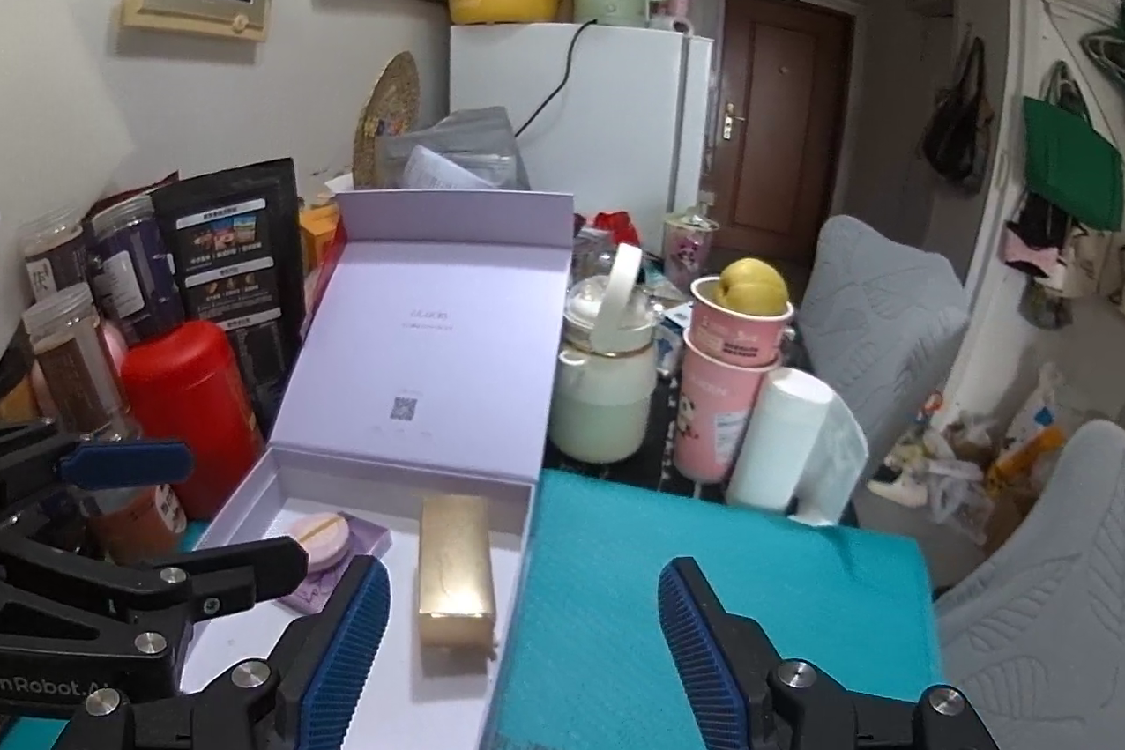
[request] How wide is the gold box at (456,577) from the gripper's point of view in millimetres? Tell me briefly.
[reply] About 44 mm across.
[request] So how far away from us is the gold box at (456,577) in this picture in millimetres? Answer in a sentence.
[reply] I'd estimate 310 mm.
